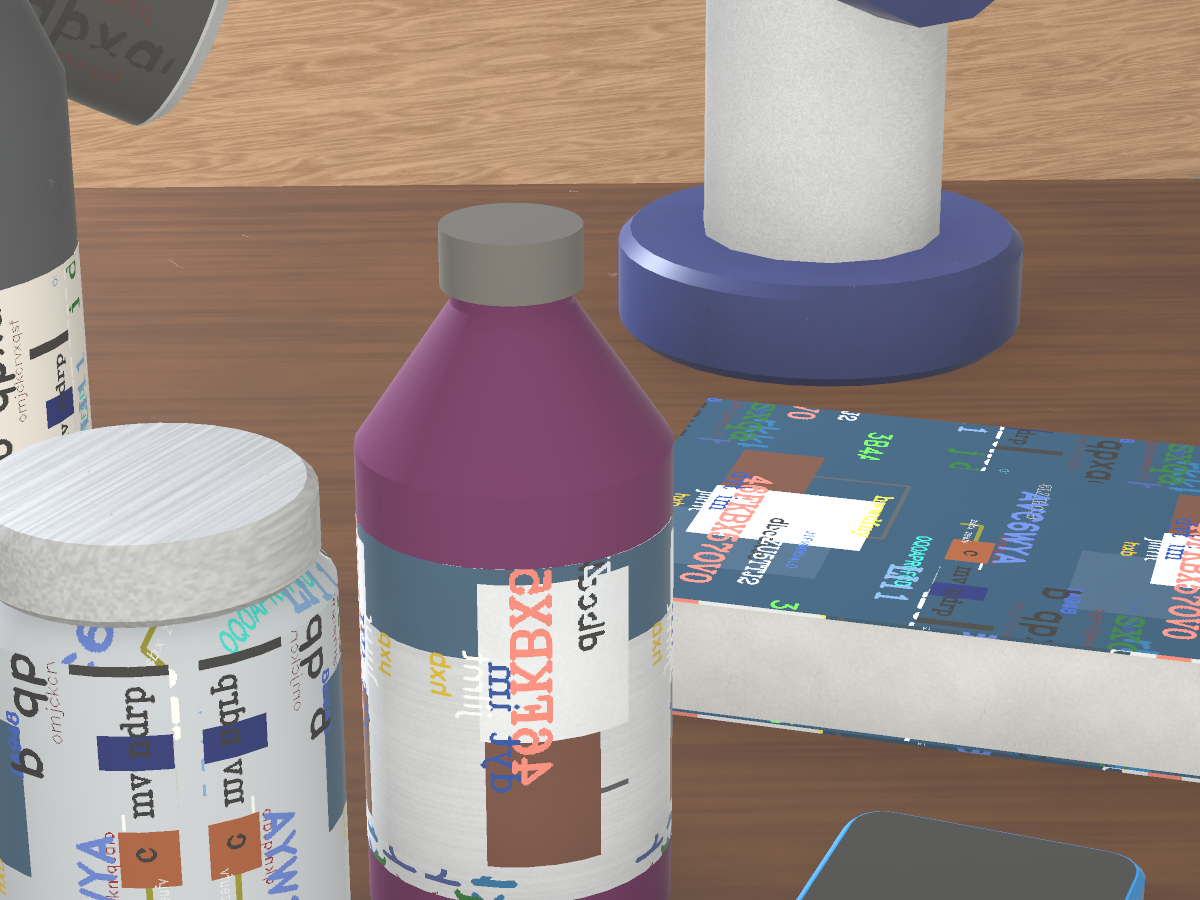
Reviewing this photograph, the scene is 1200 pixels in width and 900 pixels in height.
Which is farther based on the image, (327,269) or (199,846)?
(327,269)

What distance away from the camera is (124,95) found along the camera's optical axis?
0.777 meters

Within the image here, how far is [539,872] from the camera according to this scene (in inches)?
23.92

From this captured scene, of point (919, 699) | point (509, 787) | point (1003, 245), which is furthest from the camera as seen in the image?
point (1003, 245)

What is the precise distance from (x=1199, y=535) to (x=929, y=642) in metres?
0.094

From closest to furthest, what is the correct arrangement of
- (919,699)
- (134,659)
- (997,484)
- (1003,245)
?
(134,659), (919,699), (997,484), (1003,245)

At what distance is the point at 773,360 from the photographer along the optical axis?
948mm

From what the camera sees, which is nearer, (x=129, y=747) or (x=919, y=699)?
(x=129, y=747)

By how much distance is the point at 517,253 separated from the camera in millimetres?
577

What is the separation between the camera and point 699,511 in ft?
2.517

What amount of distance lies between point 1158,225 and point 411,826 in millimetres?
596

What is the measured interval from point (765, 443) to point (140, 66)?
203 mm

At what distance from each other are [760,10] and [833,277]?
0.091m

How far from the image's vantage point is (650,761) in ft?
2.019

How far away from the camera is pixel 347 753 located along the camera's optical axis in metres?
0.708

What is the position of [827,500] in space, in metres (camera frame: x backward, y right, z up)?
(-0.774, 0.061, -0.014)

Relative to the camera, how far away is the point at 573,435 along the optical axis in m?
0.582

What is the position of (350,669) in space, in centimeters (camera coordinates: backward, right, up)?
(-75.2, -6.5, -5.8)

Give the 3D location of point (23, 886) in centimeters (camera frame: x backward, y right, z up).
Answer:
(-50.0, -10.1, -7.6)

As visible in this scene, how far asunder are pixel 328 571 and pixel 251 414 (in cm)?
42.6

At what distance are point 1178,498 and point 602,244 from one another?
0.373 metres

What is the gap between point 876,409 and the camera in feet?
3.057
